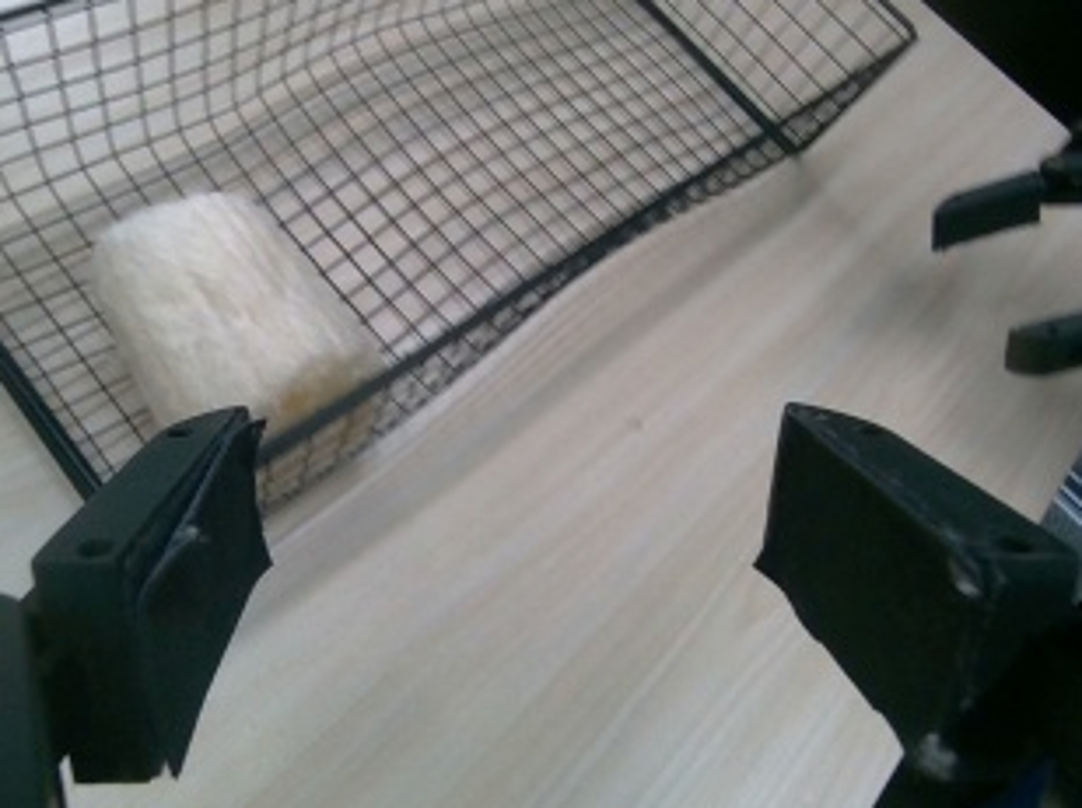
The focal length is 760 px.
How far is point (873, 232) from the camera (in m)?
0.380
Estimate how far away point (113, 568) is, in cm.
6.5
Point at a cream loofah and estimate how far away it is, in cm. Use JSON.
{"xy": [236, 330], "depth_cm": 19.8}
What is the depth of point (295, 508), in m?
0.249
